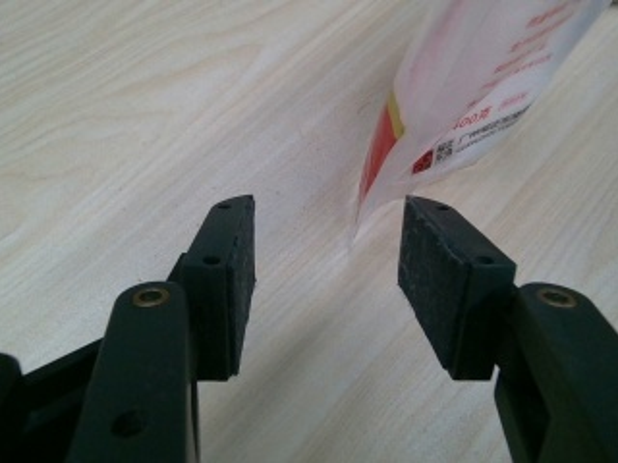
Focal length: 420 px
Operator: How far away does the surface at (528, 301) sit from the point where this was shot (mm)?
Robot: About 72 mm from the camera.
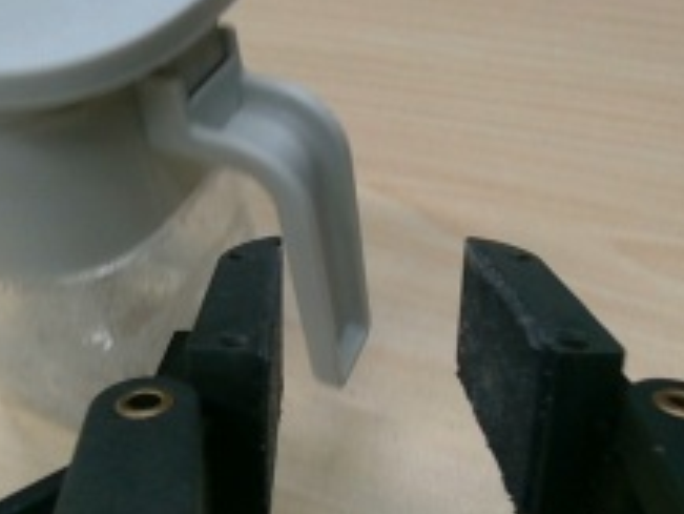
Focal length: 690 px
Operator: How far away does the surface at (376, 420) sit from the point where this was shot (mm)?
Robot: About 185 mm from the camera.
